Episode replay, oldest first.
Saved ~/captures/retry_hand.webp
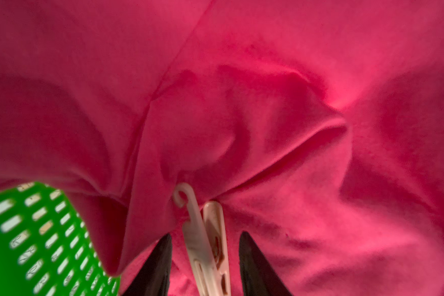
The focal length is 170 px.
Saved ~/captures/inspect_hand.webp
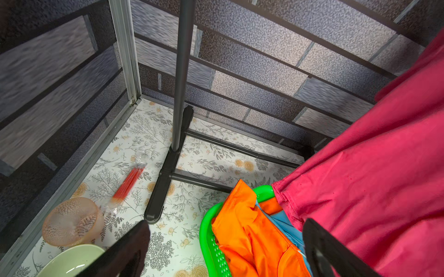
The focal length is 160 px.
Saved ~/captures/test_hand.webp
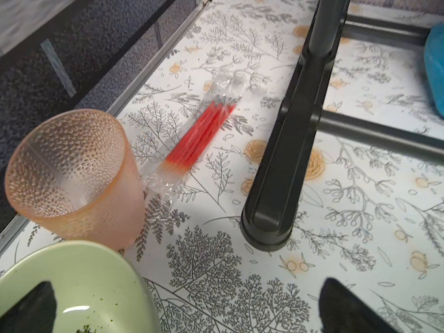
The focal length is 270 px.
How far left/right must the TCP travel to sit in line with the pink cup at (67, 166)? Left 0.092 meters.
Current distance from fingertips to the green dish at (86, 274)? About 0.118 meters.
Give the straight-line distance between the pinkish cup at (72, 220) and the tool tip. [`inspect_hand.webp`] About 0.377 meters.
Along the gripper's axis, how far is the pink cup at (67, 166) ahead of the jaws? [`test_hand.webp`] About 0.118 meters.
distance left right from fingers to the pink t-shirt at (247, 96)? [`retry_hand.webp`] Right 0.021 meters.
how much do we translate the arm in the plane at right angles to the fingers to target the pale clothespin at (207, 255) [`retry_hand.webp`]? Right 0.002 meters / down 0.000 meters.
